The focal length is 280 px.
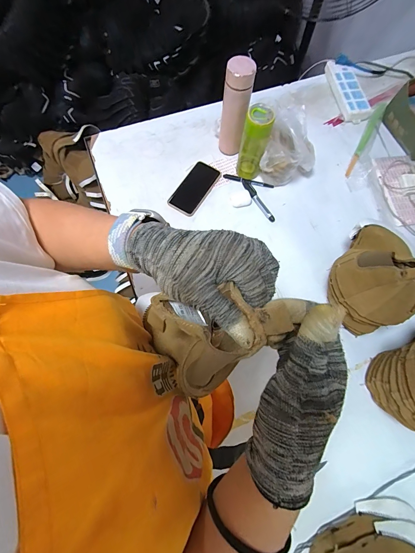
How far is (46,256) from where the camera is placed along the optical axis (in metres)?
0.303

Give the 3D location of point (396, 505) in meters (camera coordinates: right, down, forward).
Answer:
(0.364, 0.442, 0.533)

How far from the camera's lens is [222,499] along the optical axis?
235mm

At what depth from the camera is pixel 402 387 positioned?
1.514 feet

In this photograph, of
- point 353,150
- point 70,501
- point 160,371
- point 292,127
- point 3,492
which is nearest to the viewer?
point 3,492

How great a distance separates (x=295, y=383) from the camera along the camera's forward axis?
0.617 feet

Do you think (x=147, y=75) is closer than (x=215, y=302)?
No

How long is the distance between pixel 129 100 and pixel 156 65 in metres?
0.235

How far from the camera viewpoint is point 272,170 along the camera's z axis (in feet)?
2.511

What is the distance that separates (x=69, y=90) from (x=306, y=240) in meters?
1.401

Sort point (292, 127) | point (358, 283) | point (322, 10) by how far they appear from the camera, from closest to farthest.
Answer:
1. point (358, 283)
2. point (292, 127)
3. point (322, 10)

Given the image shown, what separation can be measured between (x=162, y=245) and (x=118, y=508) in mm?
188

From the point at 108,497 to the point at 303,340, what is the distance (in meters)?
0.165

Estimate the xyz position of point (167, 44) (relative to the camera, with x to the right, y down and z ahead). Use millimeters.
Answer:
(-201, -1168, 1394)

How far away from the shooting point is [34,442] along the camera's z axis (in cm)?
16.2

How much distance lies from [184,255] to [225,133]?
0.655 meters

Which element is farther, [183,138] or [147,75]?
[147,75]

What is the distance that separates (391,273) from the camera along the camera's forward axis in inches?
17.38

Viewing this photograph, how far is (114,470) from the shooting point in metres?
0.189

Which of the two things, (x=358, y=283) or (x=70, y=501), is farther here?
(x=358, y=283)

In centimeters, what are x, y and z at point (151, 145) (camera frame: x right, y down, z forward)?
(-16.7, -39.2, 82.6)

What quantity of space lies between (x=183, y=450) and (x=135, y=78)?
5.204 feet

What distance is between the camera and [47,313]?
213mm
